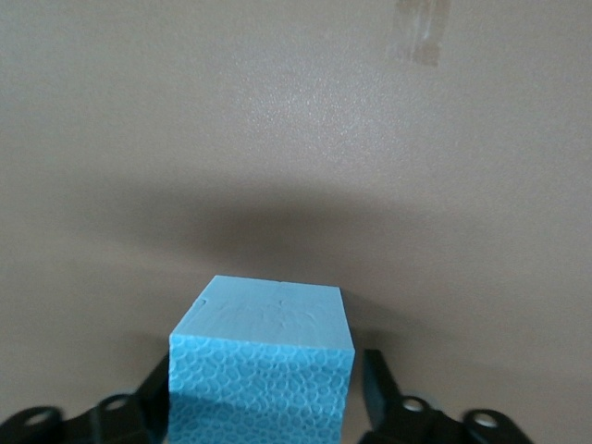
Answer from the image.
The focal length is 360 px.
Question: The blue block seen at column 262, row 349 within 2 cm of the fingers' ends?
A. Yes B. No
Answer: B.

